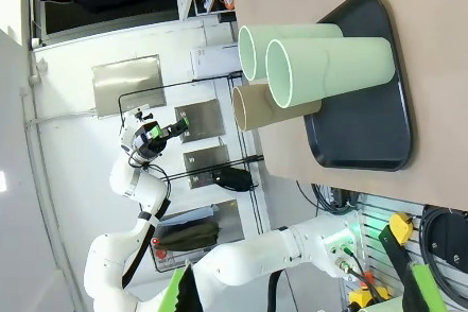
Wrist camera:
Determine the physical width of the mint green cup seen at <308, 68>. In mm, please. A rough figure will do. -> Around 72 millimetres.
